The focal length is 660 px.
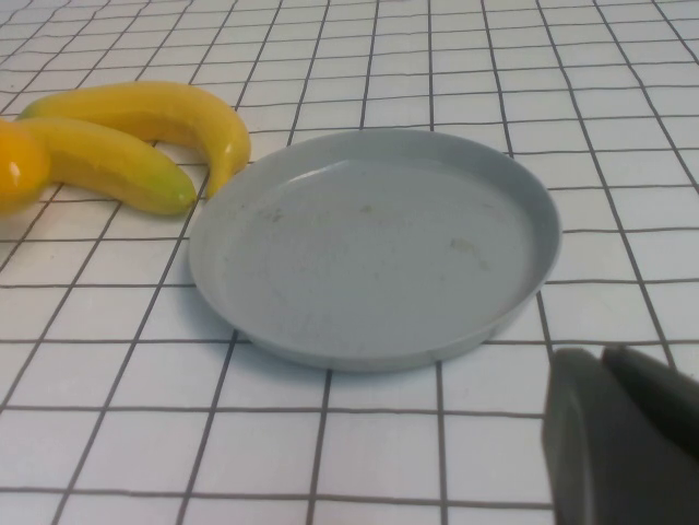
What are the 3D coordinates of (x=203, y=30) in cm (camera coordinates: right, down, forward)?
(-13.3, -22.9, 62.0)

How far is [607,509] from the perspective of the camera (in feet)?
0.204

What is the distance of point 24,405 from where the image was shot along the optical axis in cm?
29.7

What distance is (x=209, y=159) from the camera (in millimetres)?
410

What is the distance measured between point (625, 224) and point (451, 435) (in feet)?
0.541

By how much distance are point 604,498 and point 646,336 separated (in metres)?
0.254

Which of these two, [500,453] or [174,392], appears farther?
[174,392]

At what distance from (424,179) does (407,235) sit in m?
0.052

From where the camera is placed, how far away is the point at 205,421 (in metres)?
0.281

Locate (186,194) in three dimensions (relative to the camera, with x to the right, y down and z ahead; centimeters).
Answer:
(-9.2, -4.7, 37.8)

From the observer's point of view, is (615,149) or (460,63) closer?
(615,149)

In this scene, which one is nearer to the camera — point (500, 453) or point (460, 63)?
point (500, 453)

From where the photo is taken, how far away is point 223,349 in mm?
311

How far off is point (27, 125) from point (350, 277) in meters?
0.228

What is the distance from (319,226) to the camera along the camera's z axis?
37.3cm

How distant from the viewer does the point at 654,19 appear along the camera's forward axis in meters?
0.542

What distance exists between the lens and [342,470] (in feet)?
0.848
